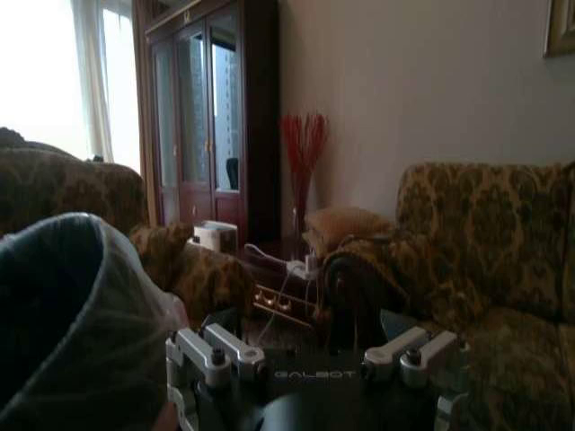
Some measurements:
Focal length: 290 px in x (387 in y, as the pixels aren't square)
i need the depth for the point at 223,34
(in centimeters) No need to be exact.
Approximately 238 cm.
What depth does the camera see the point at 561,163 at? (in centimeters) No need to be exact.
Approximately 136 cm.
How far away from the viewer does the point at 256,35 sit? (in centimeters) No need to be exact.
Approximately 231 cm.
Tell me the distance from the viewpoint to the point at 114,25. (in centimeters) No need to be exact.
Approximately 294 cm.
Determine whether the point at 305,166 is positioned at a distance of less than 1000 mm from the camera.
No.
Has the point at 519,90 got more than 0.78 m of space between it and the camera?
Yes.
